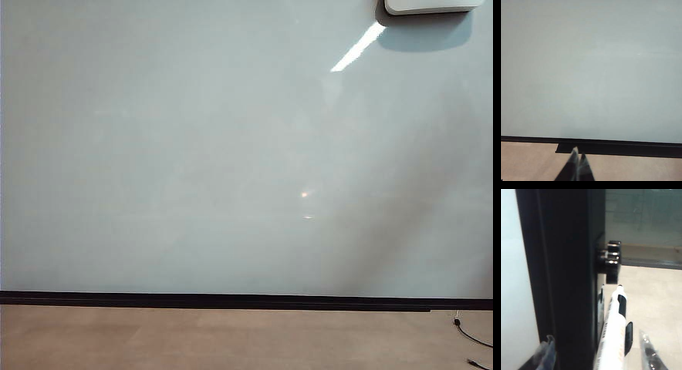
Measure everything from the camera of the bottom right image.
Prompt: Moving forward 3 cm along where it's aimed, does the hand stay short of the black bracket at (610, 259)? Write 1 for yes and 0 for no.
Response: 0

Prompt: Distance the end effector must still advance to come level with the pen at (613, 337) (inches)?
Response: Roughly 0.4 in ahead of the tips.

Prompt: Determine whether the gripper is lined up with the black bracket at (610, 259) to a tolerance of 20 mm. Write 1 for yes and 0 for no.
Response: 0

